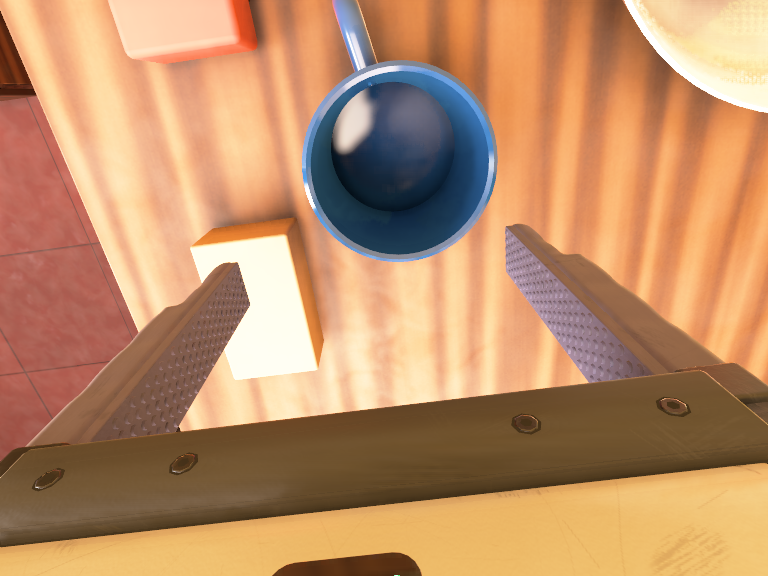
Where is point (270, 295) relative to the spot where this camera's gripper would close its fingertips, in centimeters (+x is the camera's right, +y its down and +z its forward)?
(-6.7, 1.5, 6.1)

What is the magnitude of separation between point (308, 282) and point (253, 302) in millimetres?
43

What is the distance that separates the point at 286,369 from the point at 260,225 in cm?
10.0

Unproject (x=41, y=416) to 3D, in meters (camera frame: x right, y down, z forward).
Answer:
(-1.094, 0.411, 1.351)

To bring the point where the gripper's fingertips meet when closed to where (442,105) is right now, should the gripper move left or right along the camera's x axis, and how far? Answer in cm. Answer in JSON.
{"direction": "right", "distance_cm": 4.0}

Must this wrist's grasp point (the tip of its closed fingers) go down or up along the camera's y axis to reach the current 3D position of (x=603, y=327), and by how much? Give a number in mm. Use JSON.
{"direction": "down", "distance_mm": 21}

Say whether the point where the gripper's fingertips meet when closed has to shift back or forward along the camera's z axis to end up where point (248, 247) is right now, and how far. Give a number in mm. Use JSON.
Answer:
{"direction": "forward", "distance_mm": 48}

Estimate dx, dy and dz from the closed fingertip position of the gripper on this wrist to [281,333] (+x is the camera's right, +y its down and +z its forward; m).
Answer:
(-0.063, 0.041, 0.073)

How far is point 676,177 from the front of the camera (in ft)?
0.931

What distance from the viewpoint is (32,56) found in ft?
0.808

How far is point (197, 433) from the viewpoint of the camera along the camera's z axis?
7.9 centimetres

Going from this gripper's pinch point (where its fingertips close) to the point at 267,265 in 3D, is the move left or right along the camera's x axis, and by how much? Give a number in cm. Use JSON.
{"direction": "left", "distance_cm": 6.7}

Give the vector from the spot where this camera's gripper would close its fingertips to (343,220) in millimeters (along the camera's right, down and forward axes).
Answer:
(-16, -25, 16)

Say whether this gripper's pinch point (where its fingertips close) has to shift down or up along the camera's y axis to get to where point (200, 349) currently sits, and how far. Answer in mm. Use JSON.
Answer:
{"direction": "down", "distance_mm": 33}

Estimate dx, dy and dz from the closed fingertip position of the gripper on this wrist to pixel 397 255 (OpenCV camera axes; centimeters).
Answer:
(1.2, -0.6, 0.4)

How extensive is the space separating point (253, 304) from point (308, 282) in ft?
0.140

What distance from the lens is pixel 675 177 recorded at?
284mm

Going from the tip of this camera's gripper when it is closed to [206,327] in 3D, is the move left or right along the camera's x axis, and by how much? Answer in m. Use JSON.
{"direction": "left", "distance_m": 0.063}

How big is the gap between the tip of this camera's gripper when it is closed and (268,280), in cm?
8.8

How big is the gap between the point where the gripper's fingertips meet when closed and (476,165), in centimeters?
7.4
